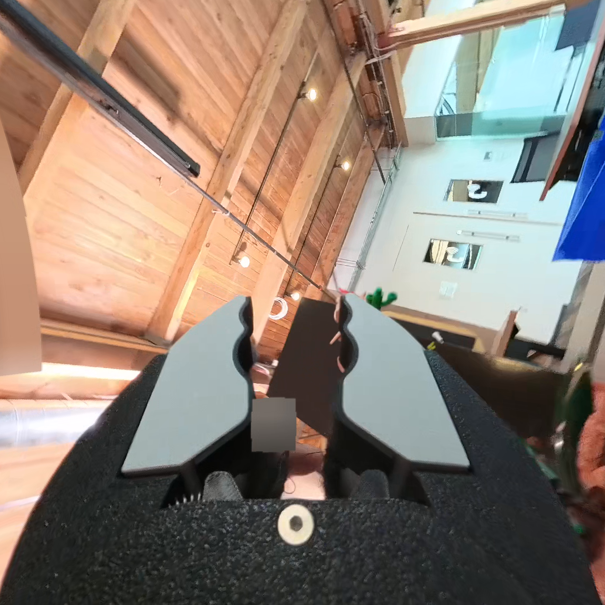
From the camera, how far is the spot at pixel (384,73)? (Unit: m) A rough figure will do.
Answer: Somewhere near 4.6 meters.
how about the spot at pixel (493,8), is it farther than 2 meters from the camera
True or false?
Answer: True.
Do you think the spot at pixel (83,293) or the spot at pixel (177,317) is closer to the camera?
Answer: The spot at pixel (83,293) is closer.
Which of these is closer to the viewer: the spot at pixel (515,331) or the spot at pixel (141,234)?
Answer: That's the spot at pixel (515,331).
